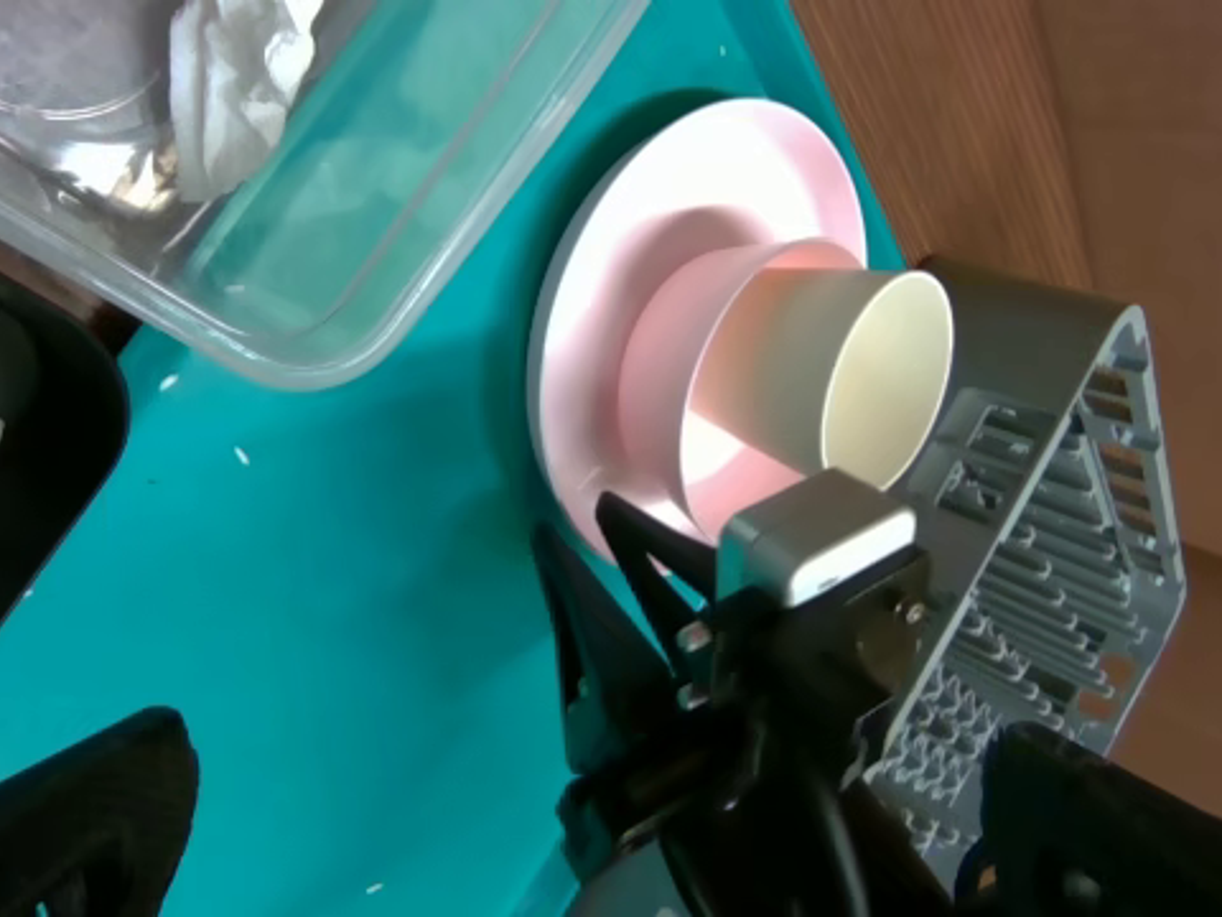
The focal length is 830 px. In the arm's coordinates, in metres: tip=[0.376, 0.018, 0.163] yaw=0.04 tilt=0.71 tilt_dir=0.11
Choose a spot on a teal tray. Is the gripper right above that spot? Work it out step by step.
Teal tray: at (288, 594)
Going straight down, the gripper lands at: (163, 386)
Offset right in the picture ≈ 0.024 m
Offset up in the picture ≈ -0.075 m
Picture right, in the arm's axes = (cos(yaw), sin(yaw)) = (cos(0.04), sin(0.04)) = (0.999, 0.040)
Picture up, in the arm's axes = (-sin(yaw), cos(yaw)) = (-0.040, 0.999)
Move = offset right × picture right + offset up × picture up = 0.024 × (0.999, 0.040) + (-0.075) × (-0.040, 0.999) = (0.027, -0.074) m
Target = tip + move = (0.376, 0.018) + (0.027, -0.074) = (0.403, -0.056) m
Length of the move = √(0.027² + (-0.074)²) = 0.079 m
Lined up (within 0.02 m)? 0.079 ≥ 0.02, so no
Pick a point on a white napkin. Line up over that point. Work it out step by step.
White napkin: at (243, 42)
Going straight down, the gripper lands at: (163, 386)
Offset right in the picture ≈ 0.019 m
Offset up in the picture ≈ 0.079 m
Picture right, in the arm's axes = (cos(yaw), sin(yaw)) = (cos(0.04), sin(0.04)) = (0.999, 0.040)
Picture up, in the arm's axes = (-sin(yaw), cos(yaw)) = (-0.040, 0.999)
Move = offset right × picture right + offset up × picture up = 0.019 × (0.999, 0.040) + 0.079 × (-0.040, 0.999) = (0.016, 0.080) m
Target = tip + move = (0.376, 0.018) + (0.016, 0.080) = (0.392, 0.098) m
Length of the move = √(0.016² + 0.080²) = 0.082 m
Already lined up (within 0.02 m)? 0.082 ≥ 0.02, so no
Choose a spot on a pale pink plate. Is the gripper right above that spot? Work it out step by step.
Pale pink plate: at (734, 179)
Going straight down, the gripper lands at: (163, 386)
Offset right in the picture ≈ 0.202 m
Offset up in the picture ≈ 0.042 m
Picture right, in the arm's axes = (cos(yaw), sin(yaw)) = (cos(0.04), sin(0.04)) = (0.999, 0.040)
Picture up, in the arm's axes = (-sin(yaw), cos(yaw)) = (-0.040, 0.999)
Move = offset right × picture right + offset up × picture up = 0.202 × (0.999, 0.040) + 0.042 × (-0.040, 0.999) = (0.200, 0.050) m
Target = tip + move = (0.376, 0.018) + (0.200, 0.050) = (0.576, 0.068) m
Length of the move = √(0.200² + 0.050²) = 0.206 m
Lined up (within 0.02 m)? 0.206 ≥ 0.02, so no
